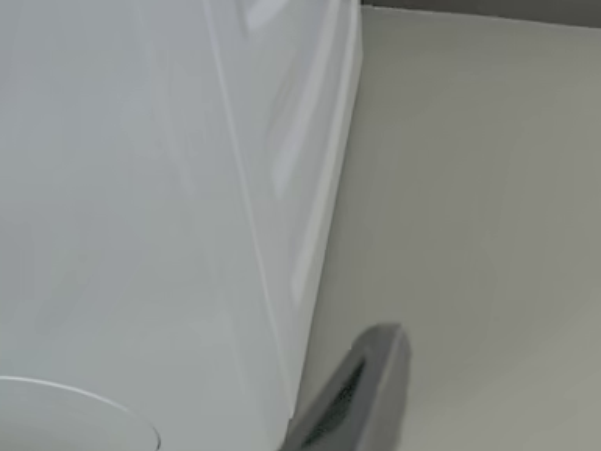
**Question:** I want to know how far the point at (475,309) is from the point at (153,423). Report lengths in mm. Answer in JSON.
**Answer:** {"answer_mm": 263}

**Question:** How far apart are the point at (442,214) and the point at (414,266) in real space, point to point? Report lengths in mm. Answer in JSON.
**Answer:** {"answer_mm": 66}

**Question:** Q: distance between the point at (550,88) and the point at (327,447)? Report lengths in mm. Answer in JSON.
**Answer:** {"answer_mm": 764}

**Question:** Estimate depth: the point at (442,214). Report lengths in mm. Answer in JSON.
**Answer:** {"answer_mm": 680}

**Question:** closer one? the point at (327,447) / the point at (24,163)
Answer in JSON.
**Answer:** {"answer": "point at (327,447)"}

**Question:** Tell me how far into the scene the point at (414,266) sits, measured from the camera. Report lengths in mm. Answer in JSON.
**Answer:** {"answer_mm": 641}

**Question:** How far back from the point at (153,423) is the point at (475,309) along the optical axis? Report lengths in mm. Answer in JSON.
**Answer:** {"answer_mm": 153}

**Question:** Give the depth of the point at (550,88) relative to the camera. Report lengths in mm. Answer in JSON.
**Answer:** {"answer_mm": 791}

